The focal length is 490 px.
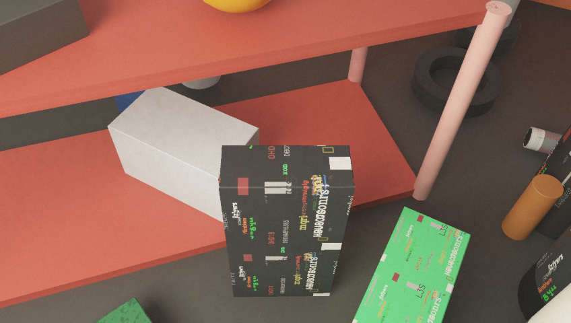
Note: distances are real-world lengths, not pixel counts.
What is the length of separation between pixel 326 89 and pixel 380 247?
226mm

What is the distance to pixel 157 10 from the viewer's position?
1.129 ft

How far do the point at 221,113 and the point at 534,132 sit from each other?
14.44 inches

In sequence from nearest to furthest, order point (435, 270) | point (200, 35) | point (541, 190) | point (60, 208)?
point (200, 35)
point (435, 270)
point (541, 190)
point (60, 208)

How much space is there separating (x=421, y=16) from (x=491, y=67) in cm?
34.7

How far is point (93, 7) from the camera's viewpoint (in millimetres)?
344

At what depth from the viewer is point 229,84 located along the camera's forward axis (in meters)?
0.647

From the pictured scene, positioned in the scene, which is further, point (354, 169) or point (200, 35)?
point (354, 169)

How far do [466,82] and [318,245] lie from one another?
18.2 centimetres

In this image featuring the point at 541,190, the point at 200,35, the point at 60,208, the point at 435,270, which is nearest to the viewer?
the point at 200,35

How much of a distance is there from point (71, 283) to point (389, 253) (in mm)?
295

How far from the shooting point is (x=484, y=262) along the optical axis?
49.3 centimetres

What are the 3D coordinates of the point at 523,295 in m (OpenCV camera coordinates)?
(0.224, 0.126, 0.459)

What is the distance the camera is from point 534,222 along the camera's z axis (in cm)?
48.1

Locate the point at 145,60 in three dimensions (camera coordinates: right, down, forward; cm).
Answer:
(-8.9, -6.4, 31.0)

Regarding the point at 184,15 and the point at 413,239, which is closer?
the point at 184,15

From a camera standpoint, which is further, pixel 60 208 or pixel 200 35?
pixel 60 208

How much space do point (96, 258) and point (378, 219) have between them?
0.288 meters

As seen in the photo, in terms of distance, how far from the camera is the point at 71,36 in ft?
1.033

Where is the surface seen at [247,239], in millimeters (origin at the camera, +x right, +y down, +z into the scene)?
(-30, 61, 377)

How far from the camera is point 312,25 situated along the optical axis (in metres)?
0.338

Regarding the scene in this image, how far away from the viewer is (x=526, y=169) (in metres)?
0.570

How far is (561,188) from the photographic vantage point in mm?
456
